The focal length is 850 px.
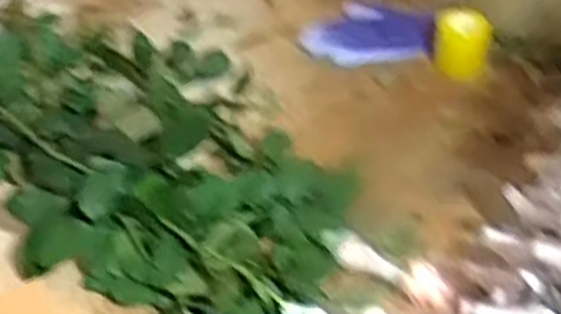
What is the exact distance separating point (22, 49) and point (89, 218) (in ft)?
1.073

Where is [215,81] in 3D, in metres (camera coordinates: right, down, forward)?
(-0.084, -0.097, 1.094)

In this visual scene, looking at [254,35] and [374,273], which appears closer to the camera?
[374,273]

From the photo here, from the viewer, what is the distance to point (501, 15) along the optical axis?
1193 mm

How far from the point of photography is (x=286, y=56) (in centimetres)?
112.1

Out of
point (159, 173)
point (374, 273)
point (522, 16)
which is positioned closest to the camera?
point (374, 273)

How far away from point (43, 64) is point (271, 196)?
1.192ft

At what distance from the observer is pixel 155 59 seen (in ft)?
3.551

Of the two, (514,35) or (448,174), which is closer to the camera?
(448,174)

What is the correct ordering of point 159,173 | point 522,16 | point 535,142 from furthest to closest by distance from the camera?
point 522,16
point 535,142
point 159,173

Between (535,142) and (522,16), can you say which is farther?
(522,16)

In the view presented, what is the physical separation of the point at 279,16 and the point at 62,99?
374mm

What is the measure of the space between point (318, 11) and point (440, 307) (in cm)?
53.2

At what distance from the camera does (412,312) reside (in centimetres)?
81.7

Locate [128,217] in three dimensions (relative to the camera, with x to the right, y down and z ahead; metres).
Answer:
(-0.151, 0.060, 0.841)

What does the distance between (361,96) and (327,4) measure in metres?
0.223

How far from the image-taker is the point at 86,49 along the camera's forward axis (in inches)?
42.89

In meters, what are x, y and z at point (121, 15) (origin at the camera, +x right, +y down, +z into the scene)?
(-0.223, -0.199, 1.190)

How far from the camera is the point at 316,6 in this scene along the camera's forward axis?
120.9cm

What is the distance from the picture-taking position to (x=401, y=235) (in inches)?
34.02

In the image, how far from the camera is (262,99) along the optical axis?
41.78 inches

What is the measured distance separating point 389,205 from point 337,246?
0.094 m

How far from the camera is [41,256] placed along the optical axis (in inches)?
32.59
